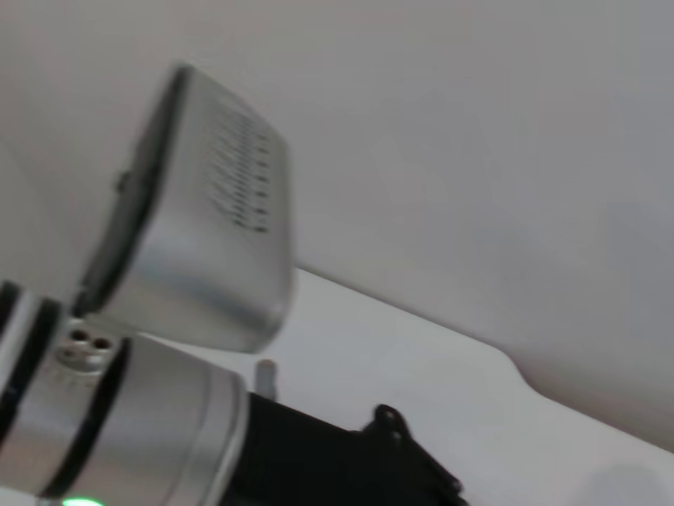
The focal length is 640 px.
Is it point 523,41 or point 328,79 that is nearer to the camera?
point 523,41

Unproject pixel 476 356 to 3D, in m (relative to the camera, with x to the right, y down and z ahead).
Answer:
(0.108, 0.084, 0.523)

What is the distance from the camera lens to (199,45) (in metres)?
0.57

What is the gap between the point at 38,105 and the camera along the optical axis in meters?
0.94

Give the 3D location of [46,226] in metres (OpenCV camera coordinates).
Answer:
(-0.506, -0.048, 1.096)

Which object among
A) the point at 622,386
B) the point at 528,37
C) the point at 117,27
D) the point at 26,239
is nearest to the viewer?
the point at 528,37

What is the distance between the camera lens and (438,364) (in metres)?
0.53

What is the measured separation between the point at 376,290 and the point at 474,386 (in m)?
0.15

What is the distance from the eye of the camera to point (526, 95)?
1.163 feet

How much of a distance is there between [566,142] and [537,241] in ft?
0.27

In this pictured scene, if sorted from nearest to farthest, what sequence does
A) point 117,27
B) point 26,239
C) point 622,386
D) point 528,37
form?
point 528,37 → point 622,386 → point 117,27 → point 26,239

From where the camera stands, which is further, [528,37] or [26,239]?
[26,239]

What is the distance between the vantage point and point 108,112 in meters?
0.79

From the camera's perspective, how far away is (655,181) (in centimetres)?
32.9

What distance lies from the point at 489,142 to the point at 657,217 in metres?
0.11

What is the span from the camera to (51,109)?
899 millimetres

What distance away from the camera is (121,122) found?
2.570 ft

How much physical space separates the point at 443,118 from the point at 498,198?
0.208 ft

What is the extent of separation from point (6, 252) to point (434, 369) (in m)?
0.83

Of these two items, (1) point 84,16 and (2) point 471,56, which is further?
(1) point 84,16

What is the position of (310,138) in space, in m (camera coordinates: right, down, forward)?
(-0.029, -0.097, 0.535)

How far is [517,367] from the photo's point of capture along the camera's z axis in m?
0.52

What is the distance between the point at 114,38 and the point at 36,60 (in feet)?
0.87
